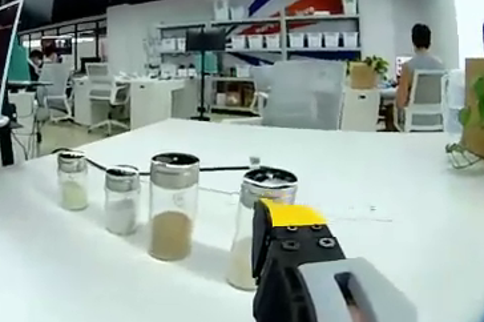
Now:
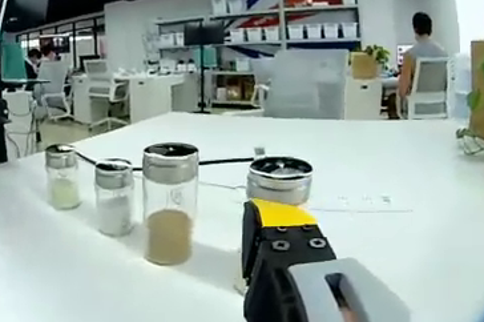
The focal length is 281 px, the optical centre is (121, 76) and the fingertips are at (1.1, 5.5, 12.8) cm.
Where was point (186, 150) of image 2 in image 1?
[189, 159]
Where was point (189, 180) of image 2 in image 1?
[190, 186]
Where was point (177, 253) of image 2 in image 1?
[178, 250]
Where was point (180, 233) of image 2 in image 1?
[181, 233]
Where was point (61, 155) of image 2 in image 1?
[73, 160]
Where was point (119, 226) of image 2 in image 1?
[125, 226]
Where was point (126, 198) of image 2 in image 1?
[133, 201]
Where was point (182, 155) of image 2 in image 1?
[185, 164]
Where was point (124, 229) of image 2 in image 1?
[130, 229]
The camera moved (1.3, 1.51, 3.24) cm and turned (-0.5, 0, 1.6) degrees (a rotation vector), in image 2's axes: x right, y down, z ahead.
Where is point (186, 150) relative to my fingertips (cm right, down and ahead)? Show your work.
Match in image 1: (189, 159)
Lens distortion: small
With the camera's turn undone = (189, 159) rotated by (0.5, 0, -1.6) degrees = (191, 154)
Disparity in x = 191 - 186 = 5 px, too small to triangulate
Depth ≈ 25.2 cm
Right of the camera ≈ 6.1 cm
Down from the camera ≈ 6.9 cm
Offset = (right, down, depth) - fingertips = (6.1, 6.9, 25.2) - (1.1, 5.5, 12.8) = (5.0, 1.4, 12.4) cm
Would closing now pinch that exact spot? no
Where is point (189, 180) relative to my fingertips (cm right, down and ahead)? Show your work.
Match in image 1: (190, 186)
Lens distortion: too large to triangulate
Depth ≈ 23.4 cm
Right of the camera ≈ 6.1 cm
Down from the camera ≈ 9.3 cm
Offset = (right, down, depth) - fingertips = (6.1, 9.3, 23.4) - (1.1, 5.5, 12.8) = (5.0, 3.8, 10.6) cm
Would closing now pinch that exact spot? no
